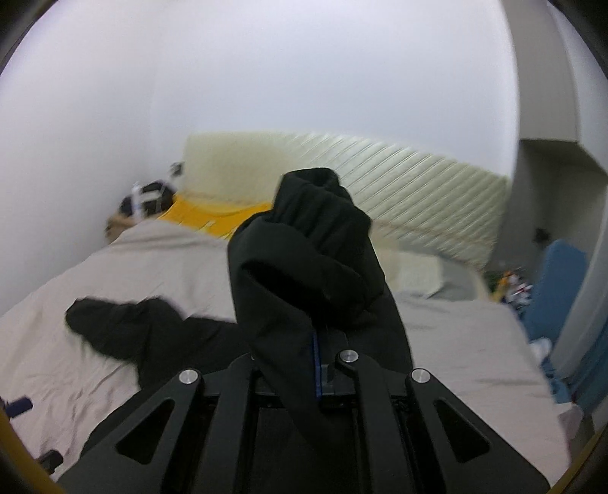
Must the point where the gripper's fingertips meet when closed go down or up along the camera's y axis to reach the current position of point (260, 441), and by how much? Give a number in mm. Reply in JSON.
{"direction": "down", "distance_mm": 251}

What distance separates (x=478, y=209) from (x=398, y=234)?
431 millimetres

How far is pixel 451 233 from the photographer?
932mm

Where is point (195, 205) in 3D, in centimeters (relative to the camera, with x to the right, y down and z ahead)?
(-59.3, -25.0, 118.3)

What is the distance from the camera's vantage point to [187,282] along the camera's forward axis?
68.6 cm

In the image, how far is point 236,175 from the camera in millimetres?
1140

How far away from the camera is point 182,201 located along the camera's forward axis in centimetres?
116.6

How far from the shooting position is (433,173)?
2.875 ft

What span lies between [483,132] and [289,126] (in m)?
1.004

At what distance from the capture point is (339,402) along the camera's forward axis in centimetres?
6.6

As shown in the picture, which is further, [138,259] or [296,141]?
[296,141]

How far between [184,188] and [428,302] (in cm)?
137.7

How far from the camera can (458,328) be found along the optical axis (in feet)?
1.801

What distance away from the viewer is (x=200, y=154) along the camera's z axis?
115.5cm

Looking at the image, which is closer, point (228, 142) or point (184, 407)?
point (184, 407)

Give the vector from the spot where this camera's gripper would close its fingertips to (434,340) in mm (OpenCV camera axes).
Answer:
(355, 207, 394)

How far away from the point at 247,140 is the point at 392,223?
2.684 ft

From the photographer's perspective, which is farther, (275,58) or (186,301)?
(275,58)

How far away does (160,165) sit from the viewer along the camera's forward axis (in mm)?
1361

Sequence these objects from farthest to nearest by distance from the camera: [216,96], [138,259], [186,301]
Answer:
[216,96]
[138,259]
[186,301]

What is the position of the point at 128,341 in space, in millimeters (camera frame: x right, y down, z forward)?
(-360, 189, 355)

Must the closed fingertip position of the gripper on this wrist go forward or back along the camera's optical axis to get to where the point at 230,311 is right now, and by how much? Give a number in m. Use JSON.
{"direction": "forward", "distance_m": 0.465}

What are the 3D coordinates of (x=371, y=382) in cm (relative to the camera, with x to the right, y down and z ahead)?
(2.2, 4.2, 6.4)

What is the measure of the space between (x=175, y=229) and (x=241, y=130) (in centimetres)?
61.5

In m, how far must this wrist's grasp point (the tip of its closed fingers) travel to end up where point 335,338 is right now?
0.040

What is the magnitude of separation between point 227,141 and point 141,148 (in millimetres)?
806

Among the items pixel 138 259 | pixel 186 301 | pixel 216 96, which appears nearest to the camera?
pixel 186 301
